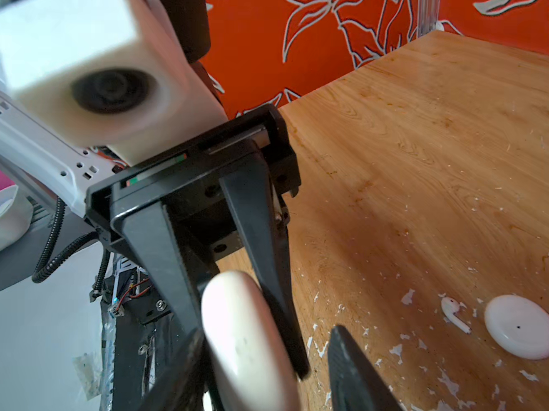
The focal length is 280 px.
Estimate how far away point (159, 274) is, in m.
0.11
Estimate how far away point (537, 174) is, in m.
0.35
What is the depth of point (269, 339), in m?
0.09
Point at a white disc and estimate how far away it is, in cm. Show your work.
Pixel: (520, 325)
Edges: (509, 352), (534, 302)
Apparent size = sqrt((534 - 509)**2 + (352 - 302)**2) = 56 px
Real size ~ 4.8 cm
Distance = focal length * real size / apparent size = 280 * 4.8 / 56 = 24.0 cm
